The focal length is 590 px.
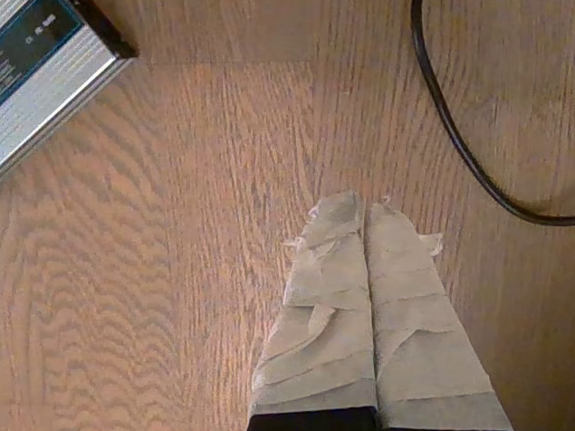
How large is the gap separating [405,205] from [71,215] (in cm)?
29.3

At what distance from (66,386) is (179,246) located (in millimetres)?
197

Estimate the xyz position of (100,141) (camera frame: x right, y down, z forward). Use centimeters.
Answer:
(-15.9, -6.2, 50.3)

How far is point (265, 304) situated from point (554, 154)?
0.926ft

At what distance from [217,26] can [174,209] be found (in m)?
0.158

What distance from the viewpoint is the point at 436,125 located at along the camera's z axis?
0.483 meters

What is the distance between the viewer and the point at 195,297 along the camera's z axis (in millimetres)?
543

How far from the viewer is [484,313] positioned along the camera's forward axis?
52.9 centimetres

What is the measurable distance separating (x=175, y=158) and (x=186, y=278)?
0.111 metres

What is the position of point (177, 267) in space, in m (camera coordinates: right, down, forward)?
(-0.100, 0.048, 0.534)

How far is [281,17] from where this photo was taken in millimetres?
465

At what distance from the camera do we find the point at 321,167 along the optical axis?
500mm

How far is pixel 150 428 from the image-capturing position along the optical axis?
23.24 inches

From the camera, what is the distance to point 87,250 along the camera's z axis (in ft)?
1.753

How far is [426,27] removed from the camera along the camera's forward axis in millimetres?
462

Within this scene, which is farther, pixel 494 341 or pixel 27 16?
pixel 494 341

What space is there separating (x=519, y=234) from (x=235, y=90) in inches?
10.71

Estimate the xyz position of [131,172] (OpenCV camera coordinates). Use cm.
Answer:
(-13.4, -3.7, 50.9)

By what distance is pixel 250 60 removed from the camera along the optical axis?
1.562 feet

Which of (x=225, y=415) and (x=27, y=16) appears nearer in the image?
(x=27, y=16)
